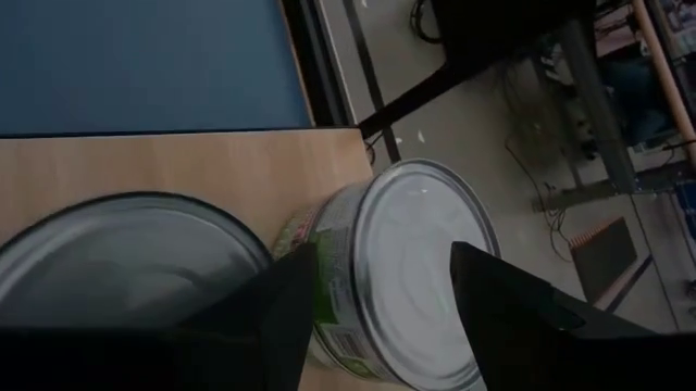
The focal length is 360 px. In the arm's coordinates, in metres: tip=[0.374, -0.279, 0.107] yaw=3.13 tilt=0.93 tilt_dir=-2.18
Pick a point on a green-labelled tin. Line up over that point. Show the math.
Green-labelled tin: at (419, 261)
Where the gripper would land: (374, 261)
Error right in the image ≈ 0.021 m
Error up in the image ≈ 0.003 m
Image right, in the arm's axes = (cos(yaw), sin(yaw)) = (cos(3.13), sin(3.13)) = (-1.000, 0.012)
Image up, in the arm's axes = (-sin(yaw), cos(yaw)) = (-0.012, -1.000)
Move = error right * image right + error up * image up = 0.021 * (-1.000, 0.012) + 0.003 * (-0.012, -1.000) = (-0.021, -0.003) m
Goal = tip + move = (0.374, -0.279) + (-0.021, -0.003) = (0.353, -0.282) m
Length of the move = sqrt((-0.021)^2 + (-0.003)^2) = 0.021 m
Lined up before the move (within 0.02 m)? 0.021 >= 0.02, so no
